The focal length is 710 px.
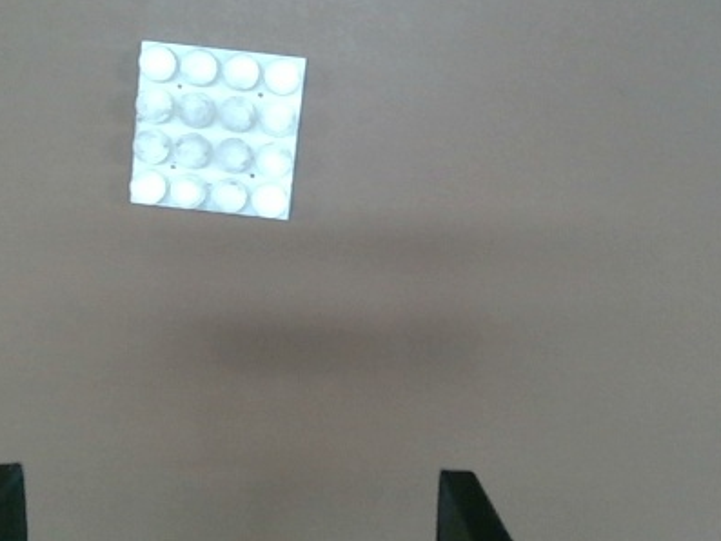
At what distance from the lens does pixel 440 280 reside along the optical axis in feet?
1.924

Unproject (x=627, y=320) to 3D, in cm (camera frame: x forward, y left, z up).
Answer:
(60.6, -21.8, -4.0)

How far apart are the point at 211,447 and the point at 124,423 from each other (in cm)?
7.7

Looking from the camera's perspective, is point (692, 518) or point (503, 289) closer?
point (503, 289)

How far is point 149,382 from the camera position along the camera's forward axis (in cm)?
58.6

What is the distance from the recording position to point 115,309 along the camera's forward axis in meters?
0.570

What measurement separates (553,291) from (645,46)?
8.04 inches

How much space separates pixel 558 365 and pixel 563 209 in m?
0.131

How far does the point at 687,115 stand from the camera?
0.572 metres

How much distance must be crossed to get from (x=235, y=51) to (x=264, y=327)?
224 millimetres

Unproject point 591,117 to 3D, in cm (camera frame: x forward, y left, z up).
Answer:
(56.6, -18.0, 12.1)

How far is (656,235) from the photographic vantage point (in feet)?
1.942

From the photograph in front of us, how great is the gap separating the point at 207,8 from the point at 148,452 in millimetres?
375

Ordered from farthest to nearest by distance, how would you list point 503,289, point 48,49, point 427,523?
1. point 427,523
2. point 503,289
3. point 48,49

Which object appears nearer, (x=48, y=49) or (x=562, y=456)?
(x=48, y=49)

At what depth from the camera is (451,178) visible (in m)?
0.569

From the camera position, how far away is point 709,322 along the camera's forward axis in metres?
0.612

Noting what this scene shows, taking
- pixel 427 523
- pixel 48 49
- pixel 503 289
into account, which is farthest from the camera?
pixel 427 523

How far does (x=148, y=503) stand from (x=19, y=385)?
5.98 inches

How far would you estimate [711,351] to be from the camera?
0.618 metres

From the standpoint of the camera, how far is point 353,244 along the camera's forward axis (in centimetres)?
57.4

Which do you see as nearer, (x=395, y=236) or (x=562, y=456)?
(x=395, y=236)

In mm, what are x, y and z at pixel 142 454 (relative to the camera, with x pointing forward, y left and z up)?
(600, 188, -159)
